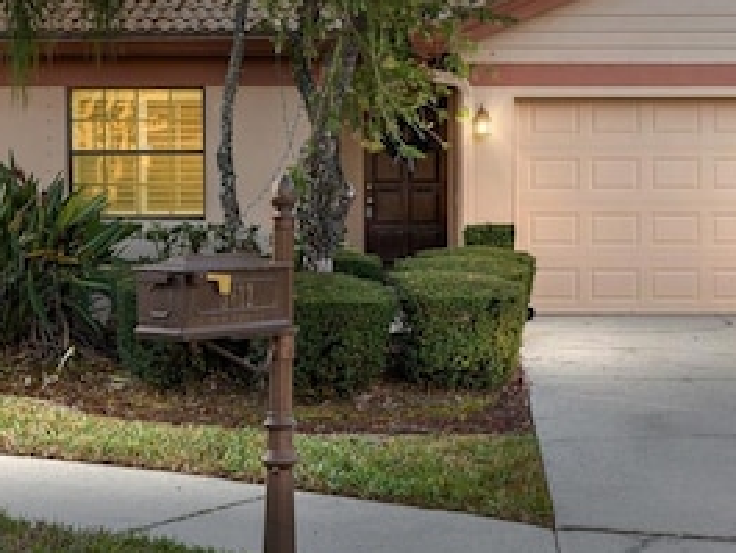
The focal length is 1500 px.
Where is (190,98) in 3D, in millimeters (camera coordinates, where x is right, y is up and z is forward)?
(-1991, 2003, 16909)

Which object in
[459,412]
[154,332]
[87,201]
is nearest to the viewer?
[154,332]

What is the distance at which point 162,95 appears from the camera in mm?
16960

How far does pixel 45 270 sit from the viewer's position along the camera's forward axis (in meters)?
11.7

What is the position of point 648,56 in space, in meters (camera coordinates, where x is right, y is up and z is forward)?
(2.98, 2.33, 15.62)

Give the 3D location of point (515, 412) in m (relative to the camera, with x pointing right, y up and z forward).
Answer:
(0.97, -0.89, 9.85)

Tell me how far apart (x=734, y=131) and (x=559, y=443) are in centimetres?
797

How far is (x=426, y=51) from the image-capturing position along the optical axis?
607 inches

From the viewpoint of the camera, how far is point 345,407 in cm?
994

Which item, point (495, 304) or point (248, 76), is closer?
point (495, 304)

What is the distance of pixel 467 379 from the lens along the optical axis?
418 inches

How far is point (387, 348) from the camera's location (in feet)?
34.2

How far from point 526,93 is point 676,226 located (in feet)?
7.09

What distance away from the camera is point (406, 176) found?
1769 cm

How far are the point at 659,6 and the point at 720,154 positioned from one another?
67.3 inches

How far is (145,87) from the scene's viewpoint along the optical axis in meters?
16.9

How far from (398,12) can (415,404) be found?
117 inches

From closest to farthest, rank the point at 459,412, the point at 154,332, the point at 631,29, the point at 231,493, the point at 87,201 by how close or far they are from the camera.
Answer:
the point at 154,332, the point at 231,493, the point at 459,412, the point at 87,201, the point at 631,29

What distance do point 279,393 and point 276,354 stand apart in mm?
155

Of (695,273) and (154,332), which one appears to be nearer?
(154,332)

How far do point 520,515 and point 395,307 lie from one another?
3591mm

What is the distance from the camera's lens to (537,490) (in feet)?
24.2

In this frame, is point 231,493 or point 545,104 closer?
point 231,493
